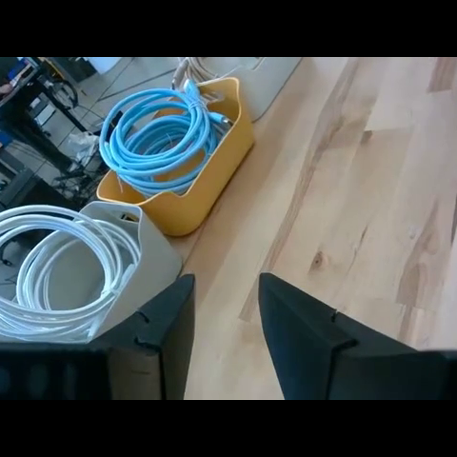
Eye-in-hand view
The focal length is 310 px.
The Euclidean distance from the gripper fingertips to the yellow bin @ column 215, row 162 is 275 mm.
